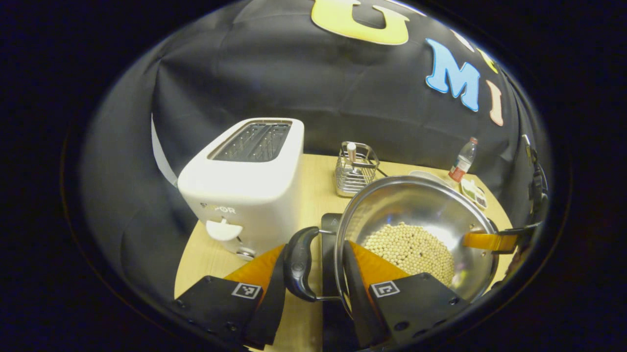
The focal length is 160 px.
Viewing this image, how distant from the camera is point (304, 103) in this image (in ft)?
1.294

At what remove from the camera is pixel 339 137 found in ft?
1.546

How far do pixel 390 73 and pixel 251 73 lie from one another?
0.396 m

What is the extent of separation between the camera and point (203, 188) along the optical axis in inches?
4.61

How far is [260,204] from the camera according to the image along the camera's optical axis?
0.127 meters

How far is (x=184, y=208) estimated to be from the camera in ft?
1.593

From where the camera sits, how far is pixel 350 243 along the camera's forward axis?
13.9 cm

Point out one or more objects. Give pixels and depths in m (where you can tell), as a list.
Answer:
- soybeans [411, 247]: 0.184 m
- dark cooktop [329, 222]

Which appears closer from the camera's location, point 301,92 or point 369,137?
point 301,92

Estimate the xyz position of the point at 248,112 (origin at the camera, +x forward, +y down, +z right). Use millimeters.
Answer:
(403, -224, -195)

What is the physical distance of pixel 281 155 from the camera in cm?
16.3

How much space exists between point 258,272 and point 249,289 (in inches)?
1.10

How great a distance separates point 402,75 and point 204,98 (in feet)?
2.023

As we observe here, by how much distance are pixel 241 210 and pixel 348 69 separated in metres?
0.445

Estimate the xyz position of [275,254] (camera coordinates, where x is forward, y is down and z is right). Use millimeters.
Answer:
(120, 78, -34)

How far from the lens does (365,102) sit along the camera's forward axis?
15.29 inches

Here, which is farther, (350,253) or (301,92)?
(301,92)

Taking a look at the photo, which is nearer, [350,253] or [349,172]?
[350,253]
